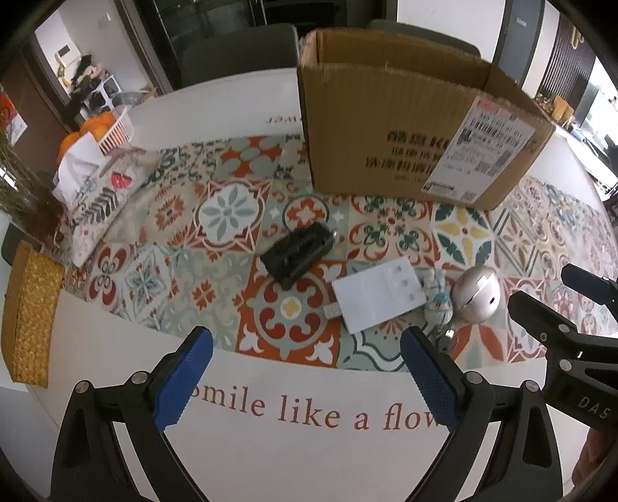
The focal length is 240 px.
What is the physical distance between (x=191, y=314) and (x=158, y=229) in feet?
0.440

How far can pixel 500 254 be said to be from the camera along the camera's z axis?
21.3 cm

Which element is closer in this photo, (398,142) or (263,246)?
(398,142)

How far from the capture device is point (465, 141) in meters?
0.150

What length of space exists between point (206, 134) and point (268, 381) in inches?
15.29

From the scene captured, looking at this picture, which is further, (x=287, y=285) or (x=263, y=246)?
(x=263, y=246)

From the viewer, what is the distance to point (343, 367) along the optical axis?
0.629 ft

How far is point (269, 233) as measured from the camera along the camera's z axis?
0.819ft

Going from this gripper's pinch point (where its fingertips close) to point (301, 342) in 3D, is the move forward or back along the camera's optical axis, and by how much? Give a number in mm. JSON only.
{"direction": "forward", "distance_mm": 73}

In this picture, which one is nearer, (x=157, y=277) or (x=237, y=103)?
(x=157, y=277)

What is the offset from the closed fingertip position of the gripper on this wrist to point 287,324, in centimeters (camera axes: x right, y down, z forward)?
(-1.7, 2.2, 8.0)

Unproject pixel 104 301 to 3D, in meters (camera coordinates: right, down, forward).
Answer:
(-0.284, 0.054, 0.241)

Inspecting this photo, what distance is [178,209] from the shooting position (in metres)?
0.279

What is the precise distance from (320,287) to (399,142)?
15.0cm

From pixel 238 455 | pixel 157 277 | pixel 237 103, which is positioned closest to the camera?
pixel 238 455

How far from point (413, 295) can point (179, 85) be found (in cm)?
199.1

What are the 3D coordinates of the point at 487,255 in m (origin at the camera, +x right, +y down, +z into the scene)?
(0.207, -0.008, 0.214)

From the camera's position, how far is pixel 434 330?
0.633 feet

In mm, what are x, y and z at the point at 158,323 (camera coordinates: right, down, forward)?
(-165, 68, 222)

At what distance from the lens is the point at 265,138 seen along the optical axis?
31.6 centimetres

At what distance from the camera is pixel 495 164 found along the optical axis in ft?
0.528

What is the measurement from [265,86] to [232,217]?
13.74 inches

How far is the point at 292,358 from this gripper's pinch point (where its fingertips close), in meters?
0.086

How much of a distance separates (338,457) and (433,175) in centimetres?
28.2

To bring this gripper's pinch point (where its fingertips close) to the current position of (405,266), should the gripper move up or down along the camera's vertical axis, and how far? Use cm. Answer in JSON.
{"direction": "up", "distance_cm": 3.1}

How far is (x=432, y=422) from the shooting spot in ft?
0.524

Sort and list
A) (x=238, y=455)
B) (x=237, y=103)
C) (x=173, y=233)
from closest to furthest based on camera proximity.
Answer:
(x=238, y=455), (x=173, y=233), (x=237, y=103)
